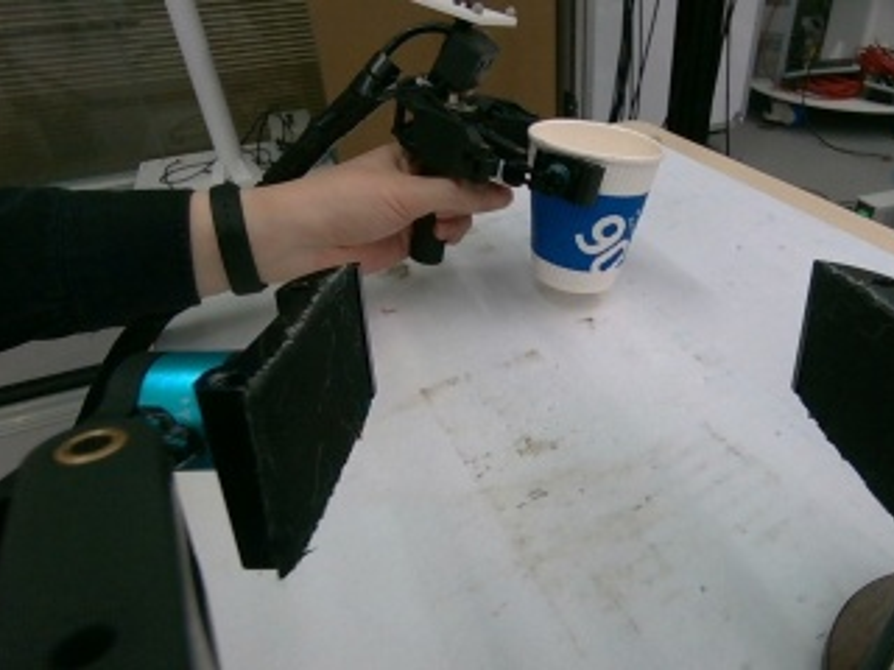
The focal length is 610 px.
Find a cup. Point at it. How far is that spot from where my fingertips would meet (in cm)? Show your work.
Where the fingertips would meet: pixel (584, 369), depth: about 11.2 cm
Cup: pixel (596, 160), depth: about 33.4 cm
Ahead = object depth - fingertip depth = 33.4 - 11.2 = 22.2 cm
Right of the fingertips: about 2.4 cm
Down from the fingertips: about -10.2 cm
Total distance = sqrt(ahead^2 + right^2 + down^2) = sqrt(22.2^2 + 2.4^2 + (-10.2)^2) = 24.5 cm
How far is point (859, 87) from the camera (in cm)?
285.6
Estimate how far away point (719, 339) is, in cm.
38.0
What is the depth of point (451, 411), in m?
0.333
